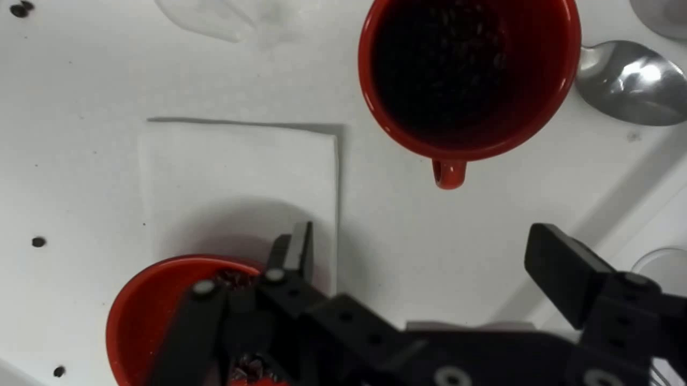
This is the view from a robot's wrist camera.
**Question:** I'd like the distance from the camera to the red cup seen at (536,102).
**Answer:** About 185 millimetres

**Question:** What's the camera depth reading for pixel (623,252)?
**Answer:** About 264 millimetres

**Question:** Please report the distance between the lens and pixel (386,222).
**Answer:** About 283 millimetres

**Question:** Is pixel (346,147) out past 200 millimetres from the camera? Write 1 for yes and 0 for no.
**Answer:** 1

